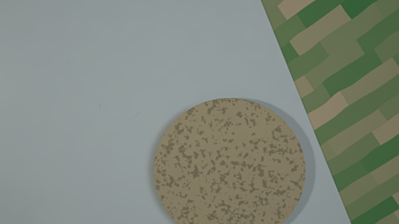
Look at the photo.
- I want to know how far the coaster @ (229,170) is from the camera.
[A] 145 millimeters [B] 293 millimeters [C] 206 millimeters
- [C] 206 millimeters
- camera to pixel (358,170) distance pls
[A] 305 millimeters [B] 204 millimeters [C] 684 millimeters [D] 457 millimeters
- [B] 204 millimeters
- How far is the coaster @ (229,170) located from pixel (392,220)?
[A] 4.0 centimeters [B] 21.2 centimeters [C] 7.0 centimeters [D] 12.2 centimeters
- [D] 12.2 centimeters
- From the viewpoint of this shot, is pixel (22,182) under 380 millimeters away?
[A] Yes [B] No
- [A] Yes
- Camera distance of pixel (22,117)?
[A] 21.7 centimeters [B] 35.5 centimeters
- [A] 21.7 centimeters
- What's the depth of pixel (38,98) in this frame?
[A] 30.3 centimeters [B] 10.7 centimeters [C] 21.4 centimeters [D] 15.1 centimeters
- [C] 21.4 centimeters
